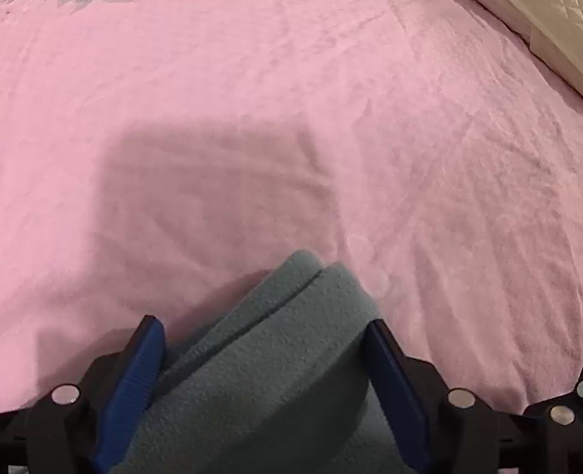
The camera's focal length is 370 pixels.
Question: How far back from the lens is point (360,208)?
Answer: 15.3 centimeters

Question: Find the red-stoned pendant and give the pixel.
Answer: no red-stoned pendant in this image

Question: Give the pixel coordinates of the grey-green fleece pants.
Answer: (260,425)

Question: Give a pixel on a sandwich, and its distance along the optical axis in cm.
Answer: no sandwich in view

